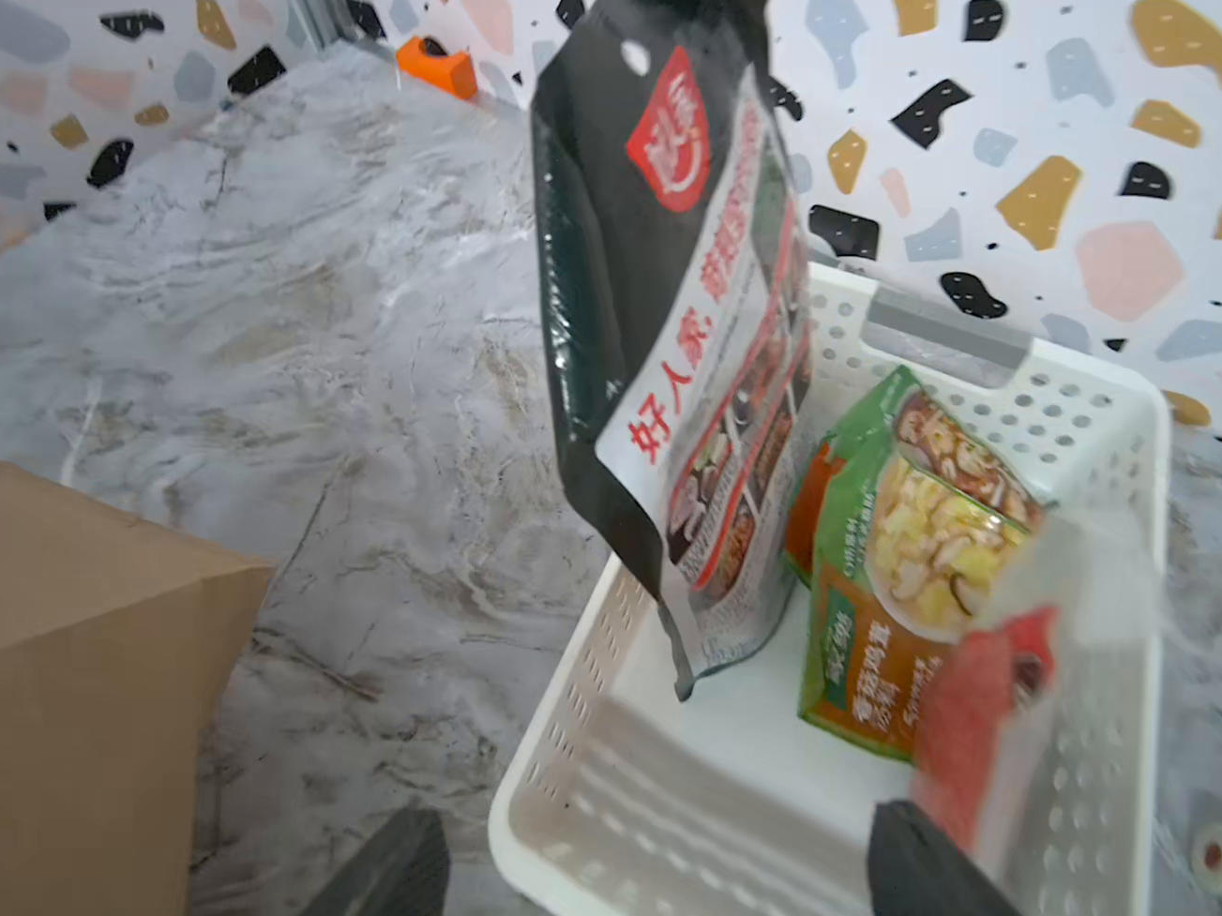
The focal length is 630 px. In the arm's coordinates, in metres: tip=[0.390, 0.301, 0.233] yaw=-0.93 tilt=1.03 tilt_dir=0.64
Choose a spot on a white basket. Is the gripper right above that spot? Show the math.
White basket: pixel (682, 821)
Spot straight below the gripper: (659, 882)
Gap right in the image ≈ 0.010 m
Gap up in the image ≈ 0.023 m
Image right, in the arm's axes = (cos(yaw), sin(yaw)) = (cos(-0.93), sin(-0.93)) = (0.598, -0.802)
Image up, in the arm's axes = (-sin(yaw), cos(yaw)) = (0.802, 0.598)
Move = gap right * image right + gap up * image up = 0.010 * (0.598, -0.802) + 0.023 * (0.802, 0.598) = (0.024, 0.006) m
New position = tip + move = (0.390, 0.301) + (0.024, 0.006) = (0.414, 0.307) m
Distance to move = sqrt(0.024^2 + 0.006^2) = 0.025 m
Lined up (within 0.02 m)? 0.025 >= 0.02, so no
